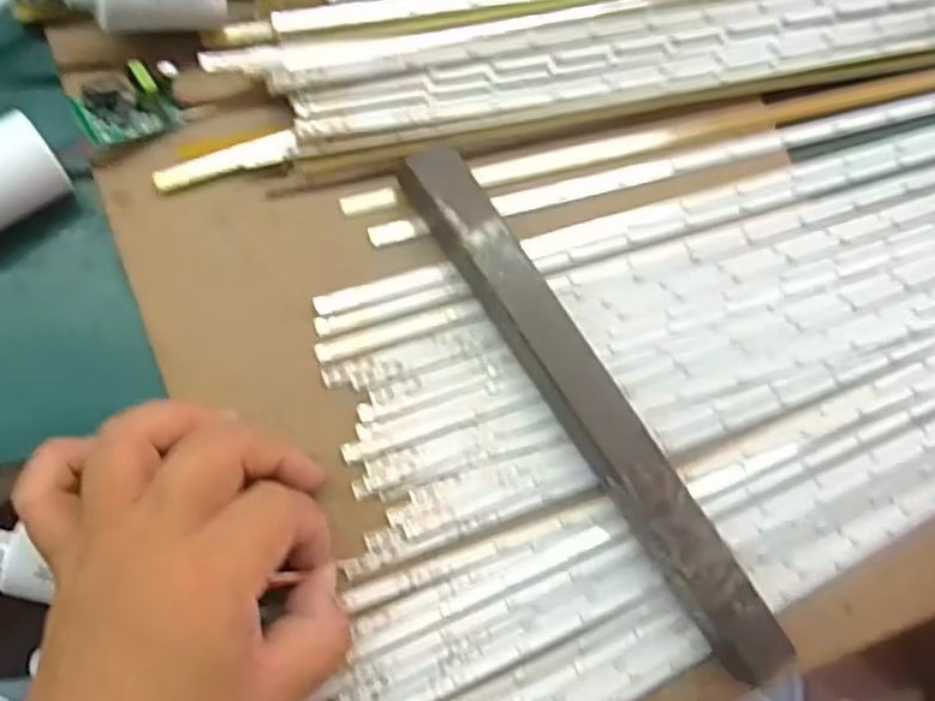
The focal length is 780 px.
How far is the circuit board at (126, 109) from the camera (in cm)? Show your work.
Opposite edges: (73, 110), (178, 70)
True span ≈ 4.0 cm
Span in the image = √((178 − 73)² + (110 − 70)²) = 112 px
Depth = focal length × true span / span in the image = 780 × 4.0 / 112 = 27.9 cm
